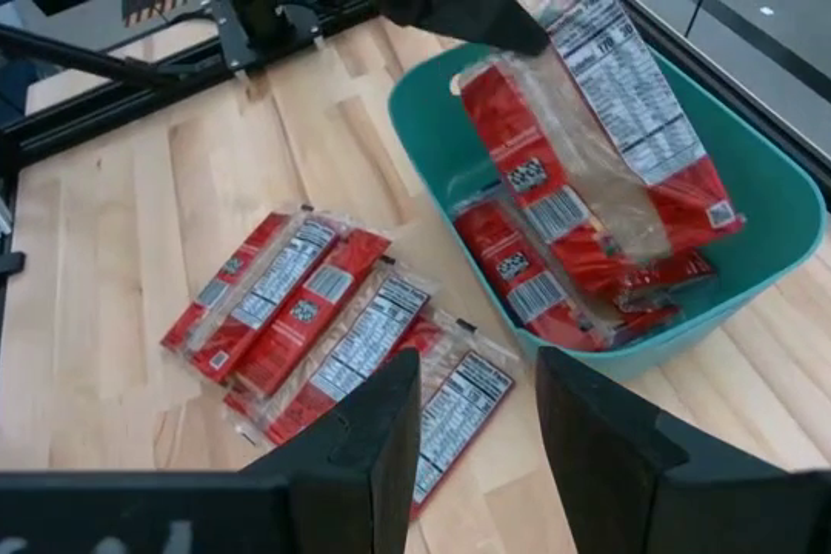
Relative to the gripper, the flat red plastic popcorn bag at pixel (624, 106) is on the right.
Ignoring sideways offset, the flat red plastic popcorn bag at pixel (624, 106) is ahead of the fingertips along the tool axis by 20.0cm.
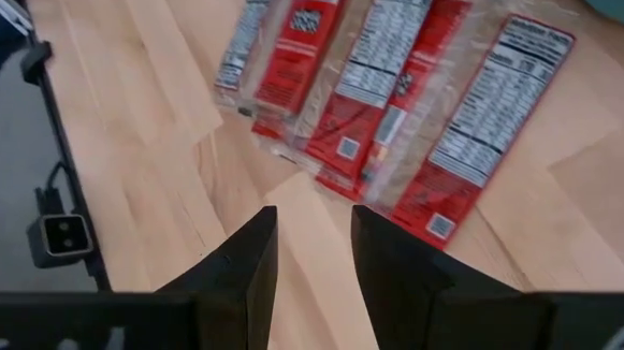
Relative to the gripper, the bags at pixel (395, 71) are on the right.
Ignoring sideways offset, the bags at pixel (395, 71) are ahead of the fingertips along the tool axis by 14.5cm.
